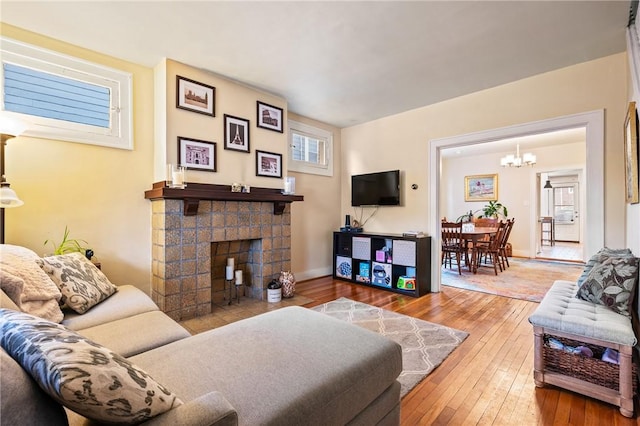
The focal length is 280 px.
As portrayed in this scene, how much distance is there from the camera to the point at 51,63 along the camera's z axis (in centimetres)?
251

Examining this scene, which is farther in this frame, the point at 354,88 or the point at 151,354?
the point at 354,88

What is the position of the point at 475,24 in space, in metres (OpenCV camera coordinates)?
(1.27, -1.54, 2.31)

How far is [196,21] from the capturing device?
228 centimetres

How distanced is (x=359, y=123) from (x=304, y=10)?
285 centimetres

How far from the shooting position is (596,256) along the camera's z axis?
7.19ft

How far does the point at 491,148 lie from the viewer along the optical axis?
268 inches

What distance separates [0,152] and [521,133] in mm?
4844

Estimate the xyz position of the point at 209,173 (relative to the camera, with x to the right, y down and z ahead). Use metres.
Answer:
(-1.23, -0.44, 3.15)

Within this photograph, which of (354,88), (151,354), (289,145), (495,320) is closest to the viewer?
(151,354)

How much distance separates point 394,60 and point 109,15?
2482 mm

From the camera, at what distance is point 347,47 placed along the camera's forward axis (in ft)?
8.60

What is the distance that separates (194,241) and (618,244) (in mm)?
4149

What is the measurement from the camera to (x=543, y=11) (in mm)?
2164

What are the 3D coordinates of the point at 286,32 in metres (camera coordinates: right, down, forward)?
(-0.28, -1.53, 2.41)

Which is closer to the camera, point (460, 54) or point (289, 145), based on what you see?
point (460, 54)

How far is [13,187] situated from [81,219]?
1.66 feet

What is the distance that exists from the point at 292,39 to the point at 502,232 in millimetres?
4960

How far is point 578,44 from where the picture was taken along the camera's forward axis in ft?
8.43

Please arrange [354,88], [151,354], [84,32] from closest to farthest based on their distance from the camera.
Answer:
1. [151,354]
2. [84,32]
3. [354,88]

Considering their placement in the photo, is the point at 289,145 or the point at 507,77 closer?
the point at 507,77

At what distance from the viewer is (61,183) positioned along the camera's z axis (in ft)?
8.30

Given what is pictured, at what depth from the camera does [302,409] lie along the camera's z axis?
37.6 inches
